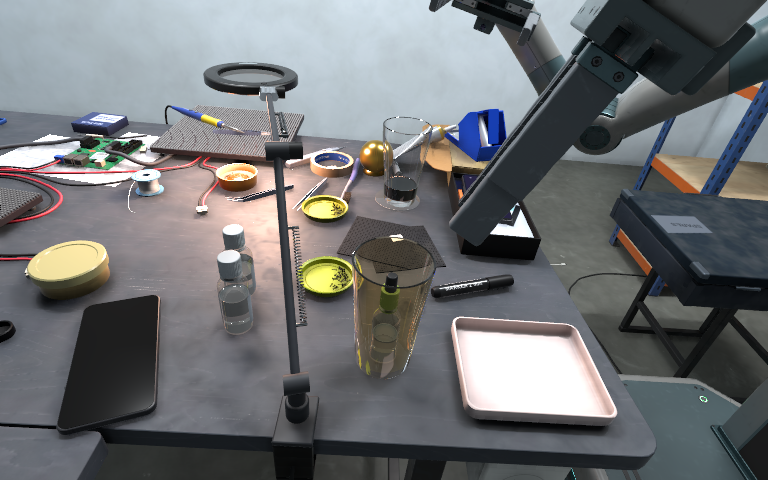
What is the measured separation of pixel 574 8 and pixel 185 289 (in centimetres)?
269.5

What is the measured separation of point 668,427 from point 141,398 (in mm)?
1104

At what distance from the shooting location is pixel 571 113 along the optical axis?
22.4 cm

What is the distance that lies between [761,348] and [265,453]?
1555 mm

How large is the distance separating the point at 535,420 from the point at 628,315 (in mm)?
1377

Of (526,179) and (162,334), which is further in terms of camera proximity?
(162,334)

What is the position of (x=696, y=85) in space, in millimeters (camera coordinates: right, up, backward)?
(155, 76, -213)

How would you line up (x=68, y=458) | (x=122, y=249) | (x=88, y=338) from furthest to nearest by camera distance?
(x=122, y=249) > (x=88, y=338) > (x=68, y=458)

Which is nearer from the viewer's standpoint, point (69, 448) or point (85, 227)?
point (69, 448)

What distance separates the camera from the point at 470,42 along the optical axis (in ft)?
8.34

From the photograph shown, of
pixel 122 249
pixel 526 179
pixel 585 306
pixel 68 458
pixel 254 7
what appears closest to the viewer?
pixel 526 179

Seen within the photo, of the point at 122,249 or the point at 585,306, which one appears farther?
the point at 585,306

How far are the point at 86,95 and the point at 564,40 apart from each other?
2.97 metres

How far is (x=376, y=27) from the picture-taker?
2499mm

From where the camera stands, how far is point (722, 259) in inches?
41.33

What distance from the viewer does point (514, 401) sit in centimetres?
43.7

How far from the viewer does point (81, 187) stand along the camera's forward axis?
0.71 m

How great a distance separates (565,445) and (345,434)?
0.680ft

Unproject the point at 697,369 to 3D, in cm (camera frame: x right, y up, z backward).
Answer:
(108.9, -45.0, -149.6)

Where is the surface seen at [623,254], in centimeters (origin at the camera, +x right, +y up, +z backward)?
(114.2, -6.9, -205.3)

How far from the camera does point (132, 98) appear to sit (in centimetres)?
274.0

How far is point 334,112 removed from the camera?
278.4 cm

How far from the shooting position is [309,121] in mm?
2819
